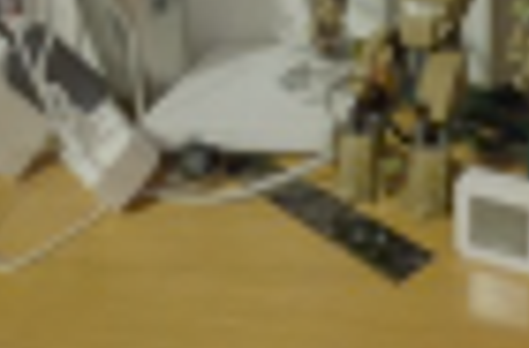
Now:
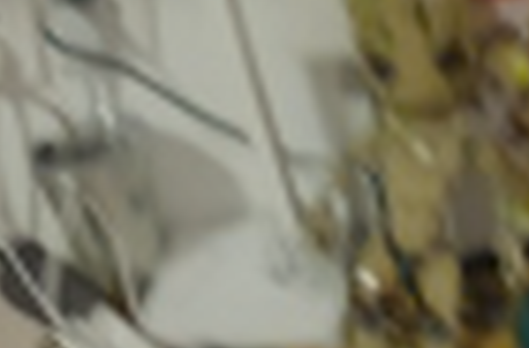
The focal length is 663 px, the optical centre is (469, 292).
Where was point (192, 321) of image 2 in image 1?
[189, 119]
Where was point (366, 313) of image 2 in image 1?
[356, 115]
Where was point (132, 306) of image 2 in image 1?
[137, 104]
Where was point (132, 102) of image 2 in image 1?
out of view
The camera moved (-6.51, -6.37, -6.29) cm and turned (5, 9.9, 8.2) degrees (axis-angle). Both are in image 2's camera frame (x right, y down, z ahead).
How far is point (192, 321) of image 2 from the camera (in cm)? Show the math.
In image 1: (189, 119)
Lens distortion: too large to triangulate
Depth by eye ≈ 41.1 cm
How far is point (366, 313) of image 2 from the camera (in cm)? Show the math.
In image 1: (356, 115)
Lens distortion: too large to triangulate
Depth by eye ≈ 38.4 cm
